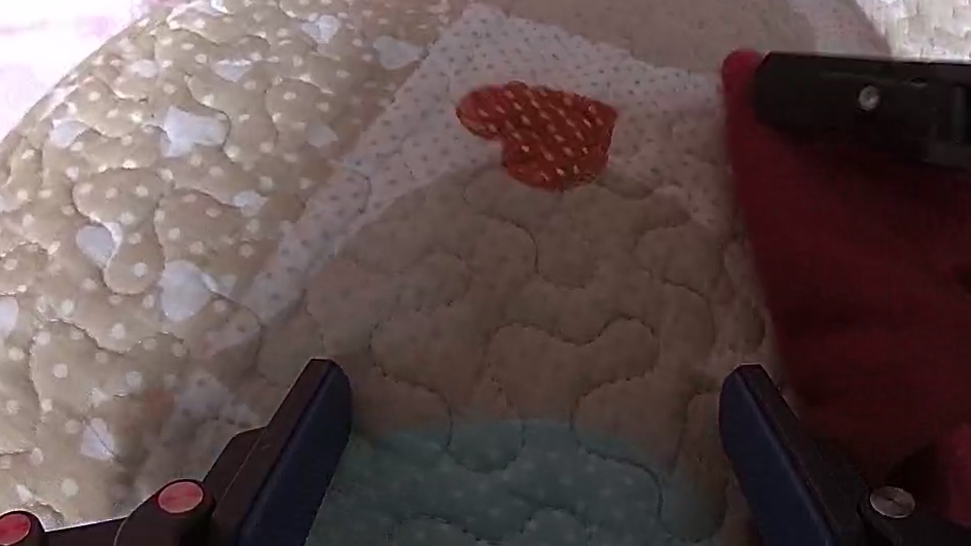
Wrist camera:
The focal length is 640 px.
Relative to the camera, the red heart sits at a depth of 17.5 cm.
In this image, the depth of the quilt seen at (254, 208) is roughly 14.2 cm.
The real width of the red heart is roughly 4.3 cm.
